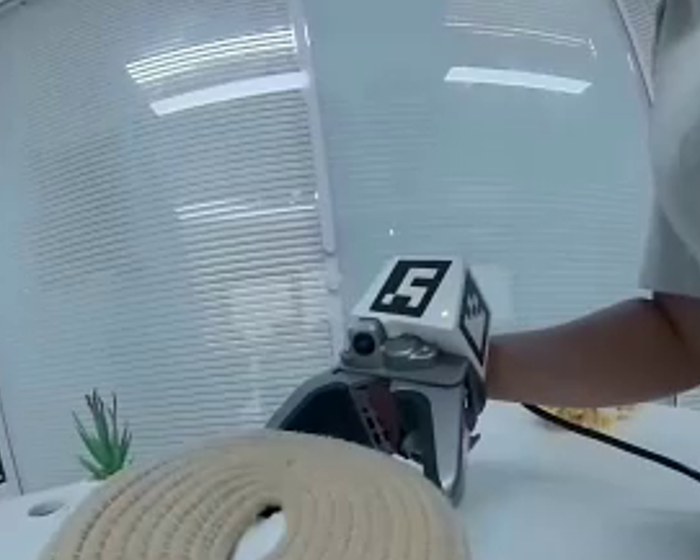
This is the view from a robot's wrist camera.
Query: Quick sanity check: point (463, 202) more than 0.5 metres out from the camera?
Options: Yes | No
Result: Yes
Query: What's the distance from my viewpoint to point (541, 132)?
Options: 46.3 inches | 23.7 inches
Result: 46.3 inches
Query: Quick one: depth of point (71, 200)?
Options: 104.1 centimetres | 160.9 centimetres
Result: 104.1 centimetres
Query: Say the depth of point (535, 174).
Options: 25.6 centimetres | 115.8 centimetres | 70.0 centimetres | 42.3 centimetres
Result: 115.8 centimetres
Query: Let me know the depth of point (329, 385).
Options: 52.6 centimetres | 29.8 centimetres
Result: 29.8 centimetres
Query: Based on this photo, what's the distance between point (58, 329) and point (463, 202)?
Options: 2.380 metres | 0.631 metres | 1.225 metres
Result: 1.225 metres
